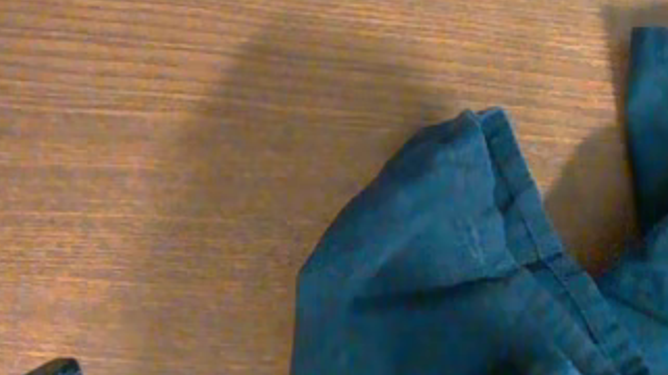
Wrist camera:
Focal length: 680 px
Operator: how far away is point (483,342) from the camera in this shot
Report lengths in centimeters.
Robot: approx. 24.7 centimeters
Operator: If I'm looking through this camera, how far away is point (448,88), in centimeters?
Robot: approx. 32.5 centimeters
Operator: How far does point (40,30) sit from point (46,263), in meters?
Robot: approx. 0.102 meters
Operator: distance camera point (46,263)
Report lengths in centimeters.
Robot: approx. 29.9 centimeters
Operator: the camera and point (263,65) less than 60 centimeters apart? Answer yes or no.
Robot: yes
